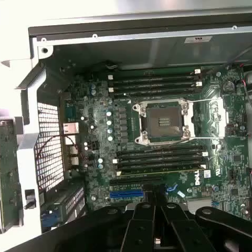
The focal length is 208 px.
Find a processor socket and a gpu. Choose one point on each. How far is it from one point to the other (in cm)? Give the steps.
Processor socket: at (164, 121), depth: about 34.9 cm
Gpu: at (6, 173), depth: about 30.1 cm
Gap in the image plane: about 25.0 cm
Depth gap = 34.9 - 30.1 = 4.8 cm
Straight-line distance = sqrt(gap in the image plane^2 + depth gap^2) = sqrt(25.0^2 + 4.8^2) = 25.5 cm
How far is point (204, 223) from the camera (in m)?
0.096
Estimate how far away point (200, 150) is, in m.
0.351
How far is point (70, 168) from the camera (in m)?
0.333
